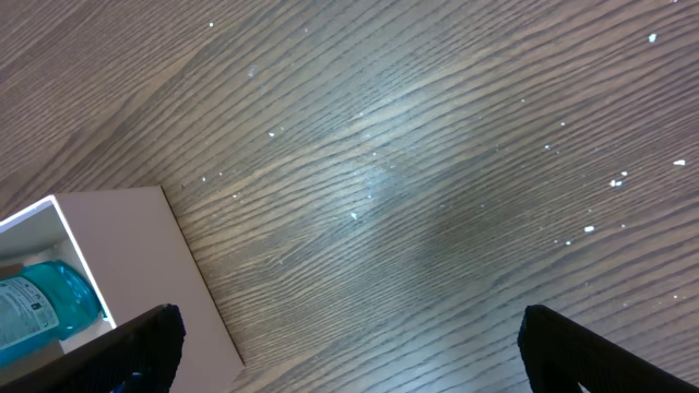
What's the camera depth reading for the bottle? Tell me briefly. From the viewpoint of this photo, the bottle is 12.2 inches away.
By how much, and which way, is the bottle off to the side of the gripper? Tell me briefly. Relative to the jaws, the side-to-side position of the bottle is 10.4 inches left.
